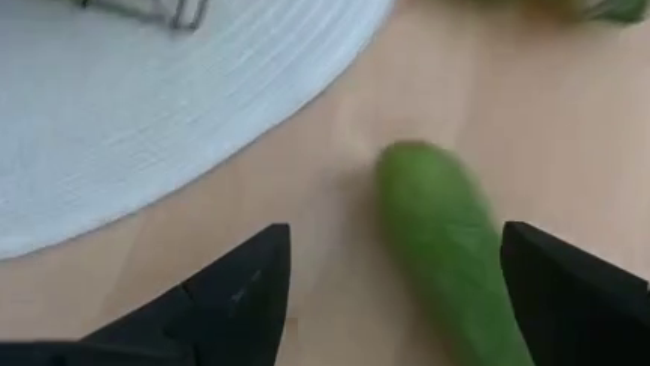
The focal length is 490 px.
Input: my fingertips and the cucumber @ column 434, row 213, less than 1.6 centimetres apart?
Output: no
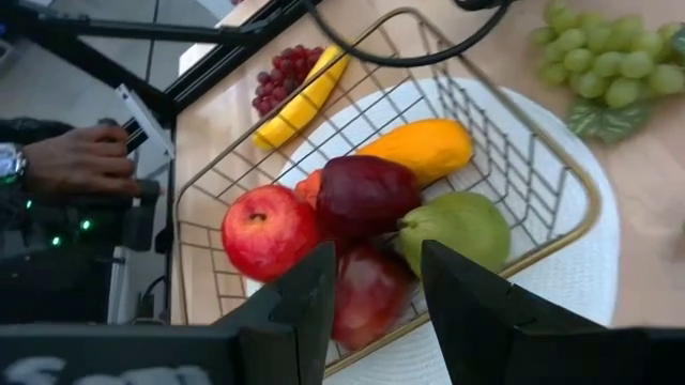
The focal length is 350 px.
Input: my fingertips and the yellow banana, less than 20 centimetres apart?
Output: no
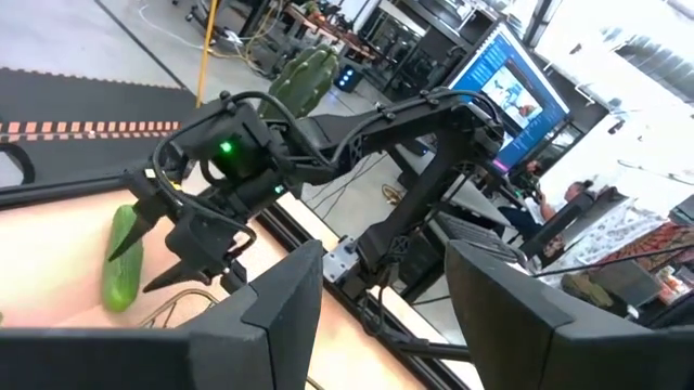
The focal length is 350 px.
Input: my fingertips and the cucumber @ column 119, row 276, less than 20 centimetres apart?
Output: no
